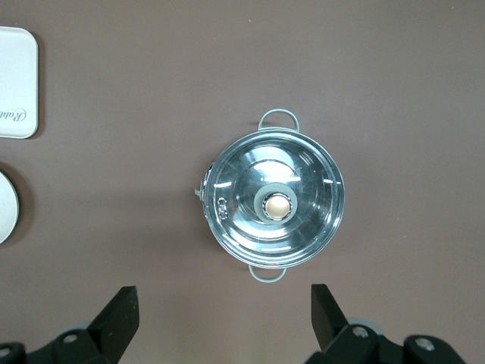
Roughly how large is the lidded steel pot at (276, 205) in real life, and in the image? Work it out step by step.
Actual span ≈ 24.7 cm
Edge pixels: (222, 245), (326, 152)
Span in the image = √((326 - 222)² + (245 - 152)²) = 140 px
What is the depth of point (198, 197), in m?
0.636
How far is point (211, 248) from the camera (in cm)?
64.7
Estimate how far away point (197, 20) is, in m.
0.597
